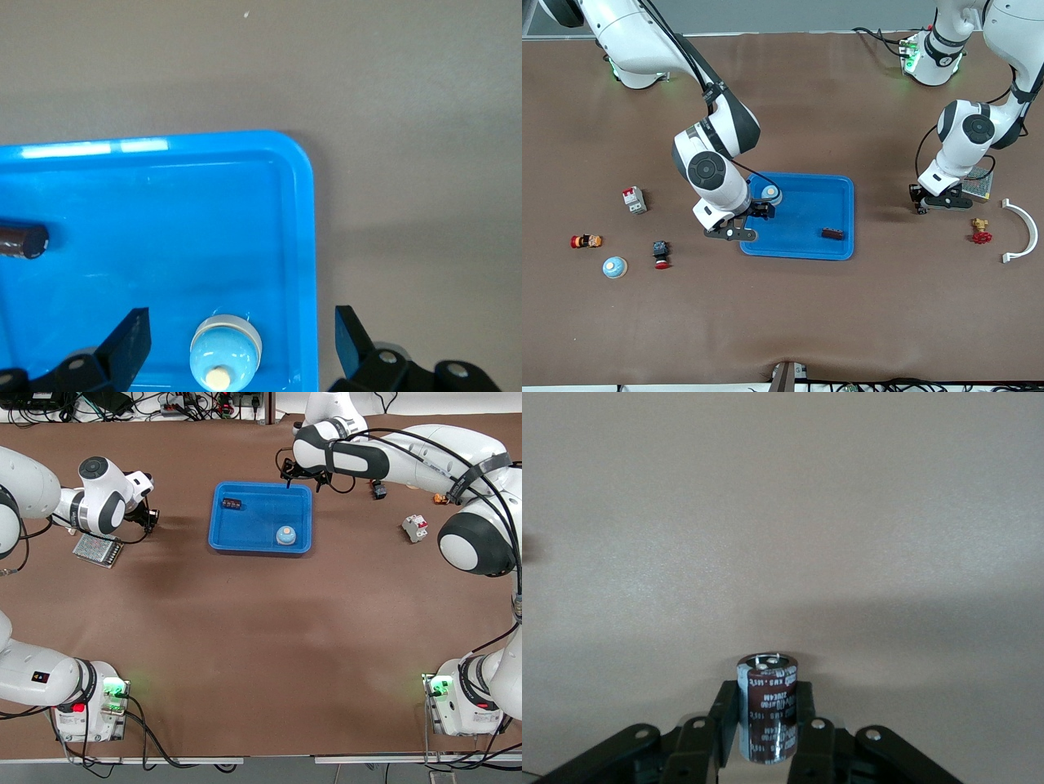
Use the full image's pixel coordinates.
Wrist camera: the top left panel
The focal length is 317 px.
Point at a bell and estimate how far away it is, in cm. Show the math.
Pixel: (226, 349)
Edge pixels: (190, 352), (261, 352)
Size in pixels = 261 − 190 = 71 px
Real size ≈ 6.0 cm
Depth = focal length × real size / size in pixels = 317 × 6.0 / 71 = 26.8 cm
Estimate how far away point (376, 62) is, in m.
0.24
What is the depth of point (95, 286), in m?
0.29
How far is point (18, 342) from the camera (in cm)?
31.0
